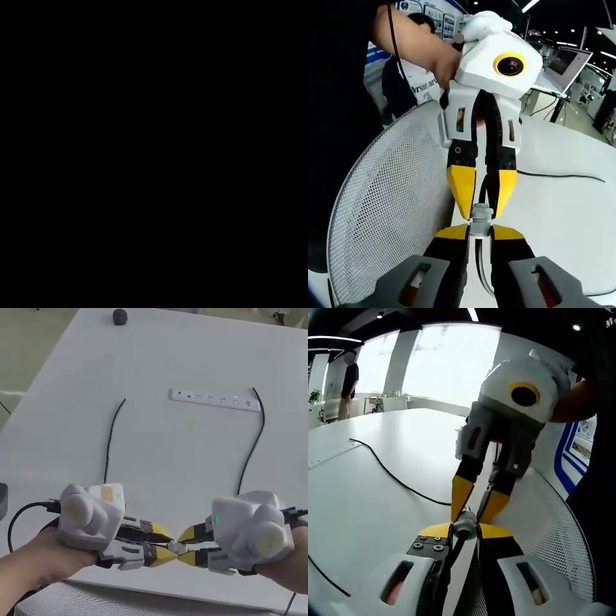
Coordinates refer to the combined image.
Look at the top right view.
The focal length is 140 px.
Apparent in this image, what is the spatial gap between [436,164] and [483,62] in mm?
222

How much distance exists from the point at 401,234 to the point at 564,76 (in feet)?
2.404

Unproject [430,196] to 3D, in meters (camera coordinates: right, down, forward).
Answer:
(-0.064, 0.082, 0.253)

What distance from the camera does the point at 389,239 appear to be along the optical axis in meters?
0.152

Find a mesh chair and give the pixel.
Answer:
(386, 212)

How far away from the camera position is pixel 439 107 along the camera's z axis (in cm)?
27.2

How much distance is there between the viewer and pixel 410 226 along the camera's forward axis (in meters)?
0.200

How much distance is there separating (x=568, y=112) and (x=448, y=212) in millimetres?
3533

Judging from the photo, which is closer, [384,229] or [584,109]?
[384,229]

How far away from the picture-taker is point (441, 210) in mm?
268

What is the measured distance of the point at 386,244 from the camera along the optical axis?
0.467 ft

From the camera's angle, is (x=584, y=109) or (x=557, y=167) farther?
(x=584, y=109)

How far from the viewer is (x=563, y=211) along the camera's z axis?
9.62 inches

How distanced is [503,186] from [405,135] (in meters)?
0.178

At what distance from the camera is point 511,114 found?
0.136 m

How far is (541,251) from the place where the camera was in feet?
0.616

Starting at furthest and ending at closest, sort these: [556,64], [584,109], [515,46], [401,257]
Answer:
1. [584,109]
2. [556,64]
3. [401,257]
4. [515,46]

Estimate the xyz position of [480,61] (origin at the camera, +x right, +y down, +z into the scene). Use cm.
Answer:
(1.3, -7.6, 9.1)

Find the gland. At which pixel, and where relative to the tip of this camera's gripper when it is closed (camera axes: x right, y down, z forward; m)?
[482, 228], offset (0.000, -0.003, -0.020)
